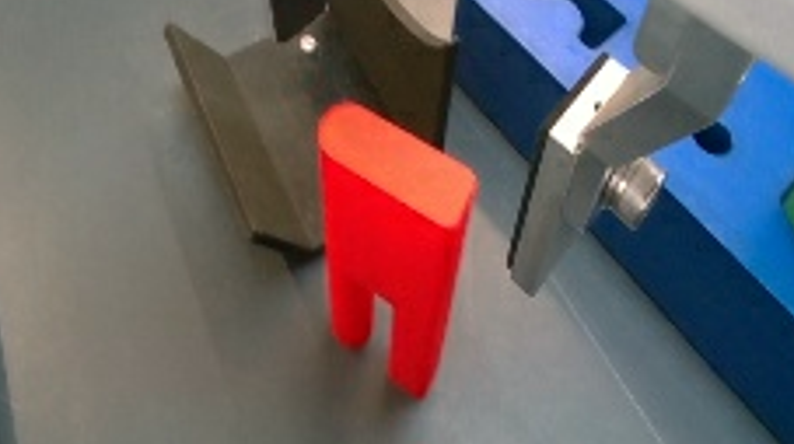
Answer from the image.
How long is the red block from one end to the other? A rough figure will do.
10 cm
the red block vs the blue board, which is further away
the blue board
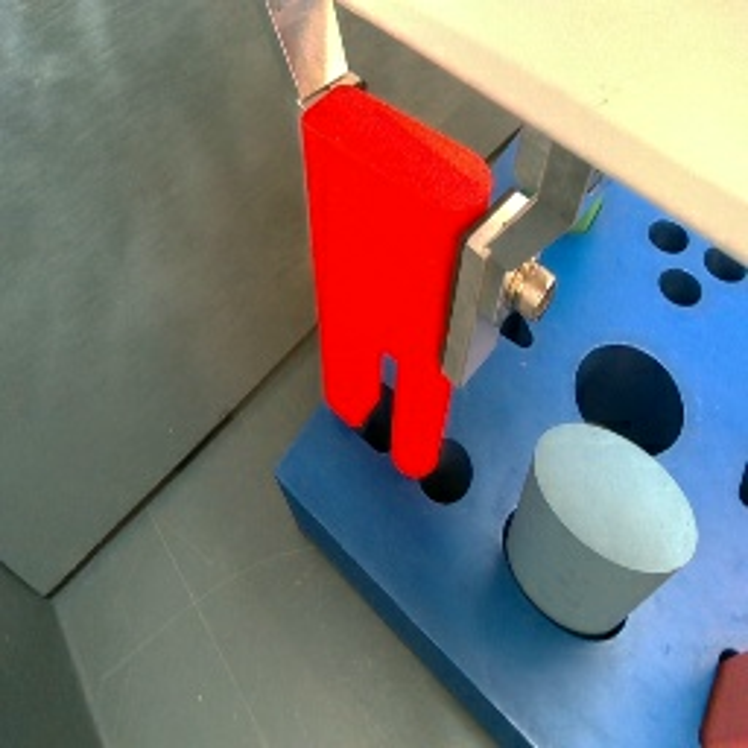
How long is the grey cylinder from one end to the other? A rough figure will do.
5 cm
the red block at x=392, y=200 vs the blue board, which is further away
the blue board
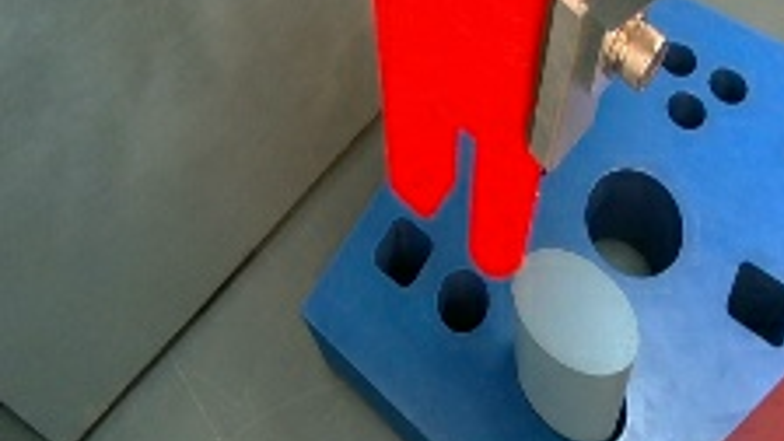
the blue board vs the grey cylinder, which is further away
the blue board
